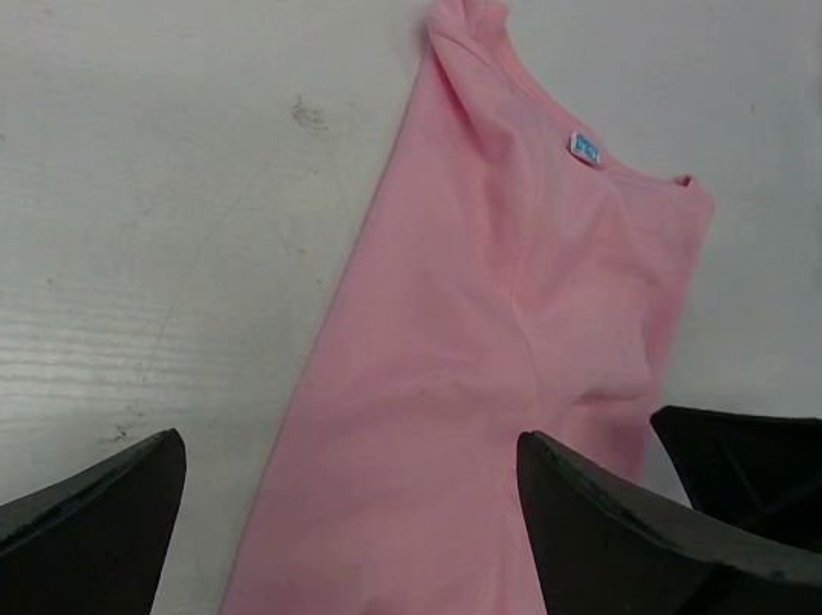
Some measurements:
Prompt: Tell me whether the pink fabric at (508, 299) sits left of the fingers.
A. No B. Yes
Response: A

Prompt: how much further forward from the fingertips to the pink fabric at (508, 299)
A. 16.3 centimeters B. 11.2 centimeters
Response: A

